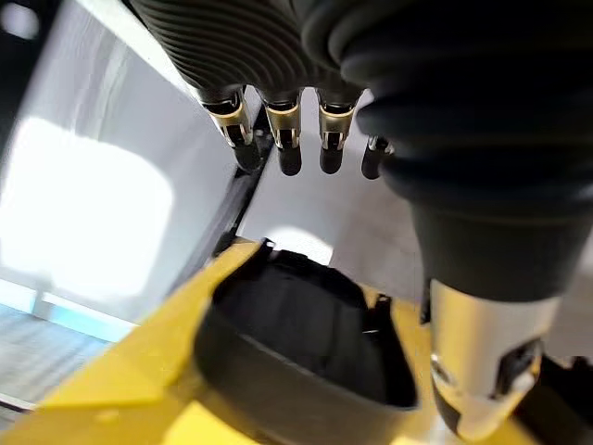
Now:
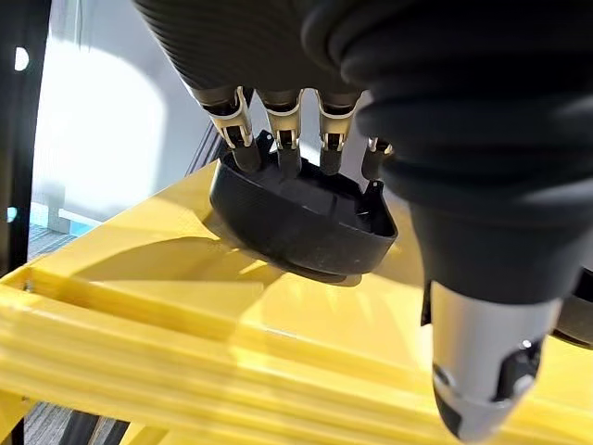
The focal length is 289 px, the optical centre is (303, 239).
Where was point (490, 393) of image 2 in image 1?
on the gripper
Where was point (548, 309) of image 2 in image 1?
on the gripper
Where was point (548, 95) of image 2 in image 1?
on the gripper
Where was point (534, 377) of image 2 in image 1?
on the gripper
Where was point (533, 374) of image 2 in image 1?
on the gripper
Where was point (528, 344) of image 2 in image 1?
on the gripper
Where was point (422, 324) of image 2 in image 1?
on the gripper
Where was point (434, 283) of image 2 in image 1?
on the gripper
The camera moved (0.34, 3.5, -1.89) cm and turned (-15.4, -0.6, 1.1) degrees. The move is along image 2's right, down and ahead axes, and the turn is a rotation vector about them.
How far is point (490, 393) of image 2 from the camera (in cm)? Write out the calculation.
Same point in image 1: it moves with the camera, so can't triangulate
Depth by eye ≈ 6.7 cm
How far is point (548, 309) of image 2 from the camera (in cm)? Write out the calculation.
Same point in image 1: it moves with the camera, so can't triangulate
Depth by eye ≈ 5.8 cm
